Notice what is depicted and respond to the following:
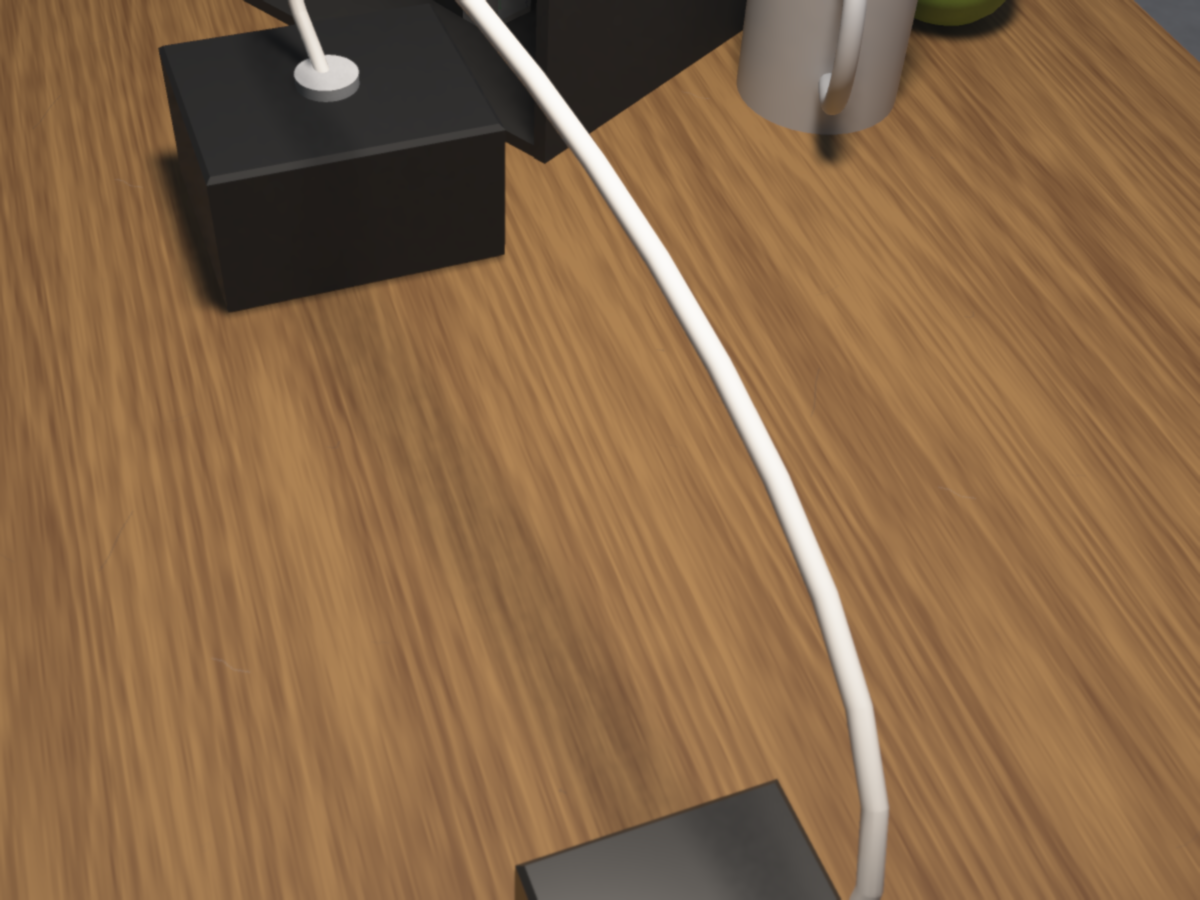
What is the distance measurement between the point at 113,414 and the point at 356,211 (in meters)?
0.119

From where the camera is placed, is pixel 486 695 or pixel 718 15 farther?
pixel 718 15

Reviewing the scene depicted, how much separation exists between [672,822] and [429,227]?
0.288 metres

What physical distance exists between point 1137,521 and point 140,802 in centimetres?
35.1

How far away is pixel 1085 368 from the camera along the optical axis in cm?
60.0

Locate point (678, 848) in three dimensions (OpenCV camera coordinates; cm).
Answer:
(2.0, 10.4, 39.7)

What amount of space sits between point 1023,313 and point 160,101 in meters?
0.394

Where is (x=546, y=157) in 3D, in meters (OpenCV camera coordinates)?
(-0.024, -0.129, 0.674)

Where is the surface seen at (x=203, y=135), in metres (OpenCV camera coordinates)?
(-0.148, -0.117, 0.569)

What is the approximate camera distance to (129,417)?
21.94 inches

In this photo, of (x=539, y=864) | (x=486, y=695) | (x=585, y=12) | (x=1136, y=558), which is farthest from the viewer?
(x=585, y=12)

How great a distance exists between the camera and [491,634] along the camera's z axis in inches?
19.61

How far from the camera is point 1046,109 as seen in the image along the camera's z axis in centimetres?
72.4

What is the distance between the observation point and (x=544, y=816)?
454 mm

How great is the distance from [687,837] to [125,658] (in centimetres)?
19.7

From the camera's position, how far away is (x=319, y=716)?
1.554ft

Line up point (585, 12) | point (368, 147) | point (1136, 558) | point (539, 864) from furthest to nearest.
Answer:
point (585, 12) → point (368, 147) → point (1136, 558) → point (539, 864)

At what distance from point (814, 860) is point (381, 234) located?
1.020ft

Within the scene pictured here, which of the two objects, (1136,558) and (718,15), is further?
(718,15)

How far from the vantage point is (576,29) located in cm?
64.2

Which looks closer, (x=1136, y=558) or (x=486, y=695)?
(x=486, y=695)

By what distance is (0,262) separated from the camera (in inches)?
24.11

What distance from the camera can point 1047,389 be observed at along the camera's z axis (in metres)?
0.591
